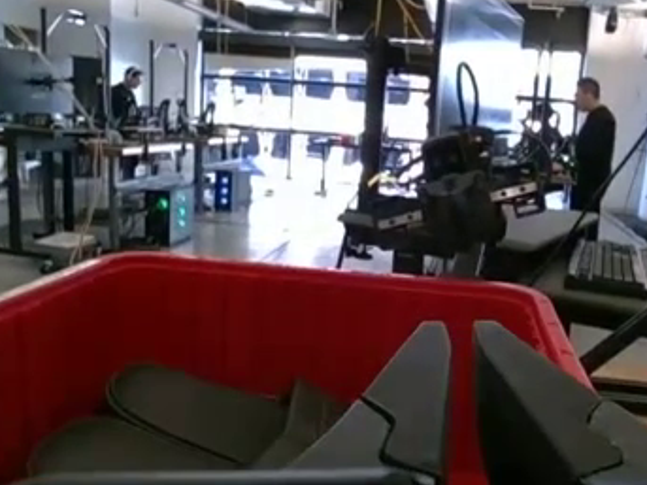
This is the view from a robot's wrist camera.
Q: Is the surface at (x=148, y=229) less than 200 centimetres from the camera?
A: No
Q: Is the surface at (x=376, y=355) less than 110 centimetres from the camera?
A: Yes
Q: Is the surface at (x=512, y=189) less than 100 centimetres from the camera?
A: Yes
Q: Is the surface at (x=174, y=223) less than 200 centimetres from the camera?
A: No
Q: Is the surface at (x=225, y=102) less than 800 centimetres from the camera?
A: Yes
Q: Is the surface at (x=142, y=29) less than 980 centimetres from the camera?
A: Yes
